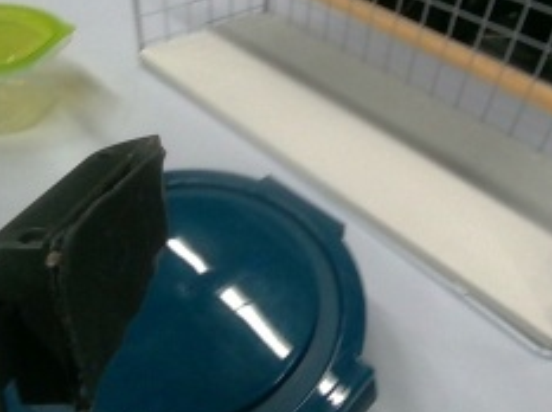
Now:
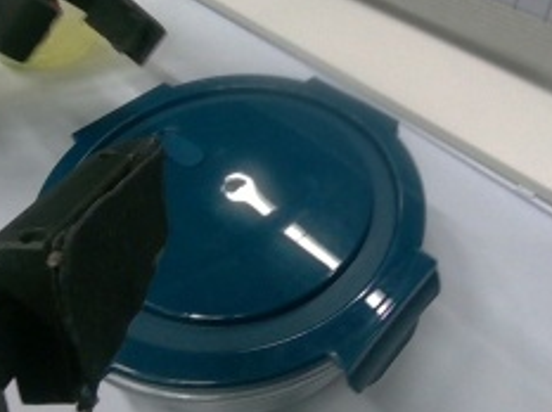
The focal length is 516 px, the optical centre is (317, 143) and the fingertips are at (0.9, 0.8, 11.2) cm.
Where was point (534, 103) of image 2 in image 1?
[470, 202]
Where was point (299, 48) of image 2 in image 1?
[253, 133]
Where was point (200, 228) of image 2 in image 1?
[157, 312]
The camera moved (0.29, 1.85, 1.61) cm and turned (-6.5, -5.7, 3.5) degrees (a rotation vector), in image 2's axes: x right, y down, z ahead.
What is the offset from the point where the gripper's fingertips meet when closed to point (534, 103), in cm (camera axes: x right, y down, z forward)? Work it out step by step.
Same point in image 1: (470, 202)
Lens distortion: small
Without the rotation = (470, 202) rotated by (6.5, 5.7, -3.5) degrees = (528, 133)
Shift in y = 133 - 103 = 30 px
Pixels from centre = 133 - 143 = -10 px
Depth = (focal length * move down - pixels from centre * move ahead) / shift = (516 * 1.85 - (-10) * 1.61) / 30 = (954.6 - (-16.1)) / 30 = 970.7 / 30 = 32.4 cm
Right of the camera = (x - centre x) * depth / focal length = (534 - 317) * 32.4 / 516 = 13.6 cm
Down from the camera = (y - centre y) * depth / focal length = (103 - 143) * 32.4 / 516 = -2.5 cm
Offset = (right, down, depth) - fingertips = (13.6, -2.5, 32.4) - (0.9, 0.8, 11.2) = (12.7, -3.3, 21.2) cm
Between the fingers? no
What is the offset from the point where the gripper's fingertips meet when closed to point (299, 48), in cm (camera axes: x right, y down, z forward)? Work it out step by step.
Same point in image 1: (253, 133)
Lens distortion: small
Without the rotation = (253, 133) rotated by (6.5, 5.7, -3.5) degrees = (302, 77)
Shift in y = 77 - 48 = 29 px
Pixels from centre = 77 - 143 = -66 px
Depth = (focal length * move down - pixels from centre * move ahead) / shift = (516 * 1.85 - (-66) * 1.61) / 29 = (954.6 - (-106.26)) / 29 = 1060.86 / 29 = 36.6 cm
Right of the camera = (x - centre x) * depth / focal length = (299 - 317) * 36.6 / 516 = -1.3 cm
Down from the camera = (y - centre y) * depth / focal length = (48 - 143) * 36.6 / 516 = -6.7 cm
Offset = (right, down, depth) - fingertips = (-1.3, -6.7, 36.6) - (0.9, 0.8, 11.2) = (-2.2, -7.5, 25.4) cm
Between the fingers? no
